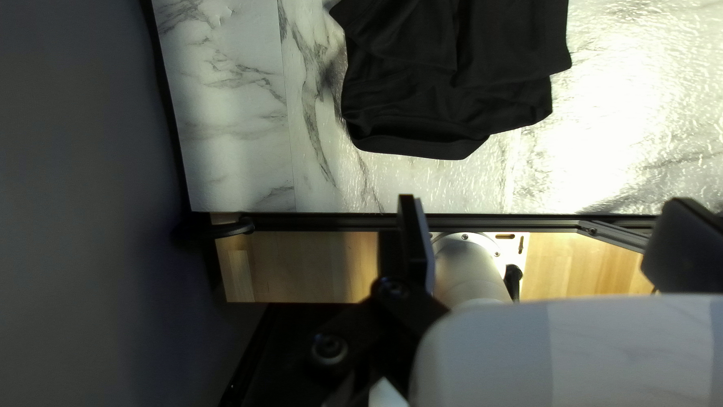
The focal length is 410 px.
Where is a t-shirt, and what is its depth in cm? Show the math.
Position in the image: (455, 60)
Edges: (344, 79), (549, 79)
Size in pixels = 549 - 344 = 205 px
Actual size ≈ 24.9 cm
Depth = focal length × actual size / size in pixels = 410 × 24.9 / 205 = 49.8 cm
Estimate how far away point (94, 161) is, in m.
0.442
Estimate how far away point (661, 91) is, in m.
0.502
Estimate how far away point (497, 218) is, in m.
0.584
